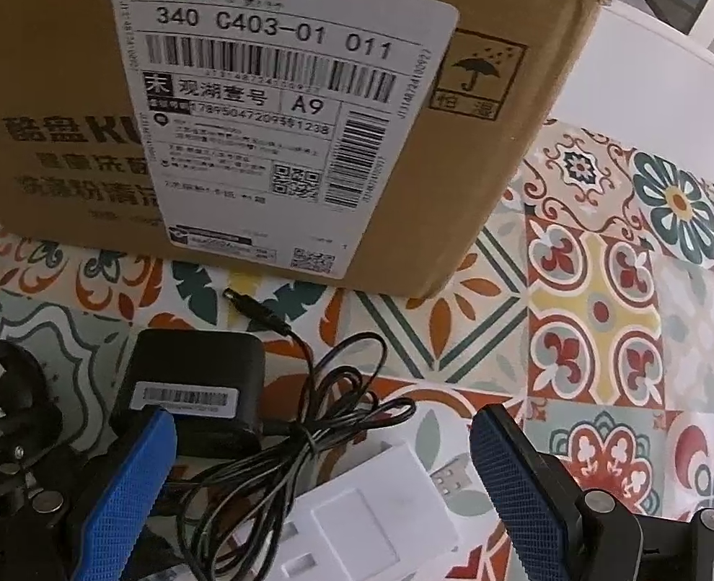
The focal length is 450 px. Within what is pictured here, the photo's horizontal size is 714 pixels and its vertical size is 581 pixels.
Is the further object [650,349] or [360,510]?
[650,349]

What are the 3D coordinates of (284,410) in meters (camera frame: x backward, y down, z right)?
(-0.178, 0.050, -0.030)

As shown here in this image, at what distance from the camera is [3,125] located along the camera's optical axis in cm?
10.9

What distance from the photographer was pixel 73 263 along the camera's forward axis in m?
0.193

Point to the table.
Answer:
[699, 98]

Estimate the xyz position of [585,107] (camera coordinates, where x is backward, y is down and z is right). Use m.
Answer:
(-0.286, -0.138, 0.177)

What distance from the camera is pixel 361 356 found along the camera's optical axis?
19.1 centimetres

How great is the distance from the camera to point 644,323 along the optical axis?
21.4 cm

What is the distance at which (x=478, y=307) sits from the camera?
0.207 m

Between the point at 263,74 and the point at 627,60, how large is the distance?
41.6 centimetres

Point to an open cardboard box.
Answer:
(244, 84)

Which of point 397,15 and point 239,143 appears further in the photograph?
point 239,143

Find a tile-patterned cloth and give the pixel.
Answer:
[677, 300]

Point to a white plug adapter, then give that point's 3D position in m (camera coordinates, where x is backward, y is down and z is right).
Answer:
(363, 535), at (-0.145, 0.089, 0.004)

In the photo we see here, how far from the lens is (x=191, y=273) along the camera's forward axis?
198 mm

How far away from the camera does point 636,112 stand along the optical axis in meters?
0.297

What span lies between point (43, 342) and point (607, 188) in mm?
337

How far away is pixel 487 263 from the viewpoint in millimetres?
217

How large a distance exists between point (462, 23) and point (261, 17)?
41 millimetres

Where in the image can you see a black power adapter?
(194, 387)

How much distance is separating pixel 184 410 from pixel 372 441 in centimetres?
7.8

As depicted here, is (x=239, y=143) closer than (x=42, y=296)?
Yes
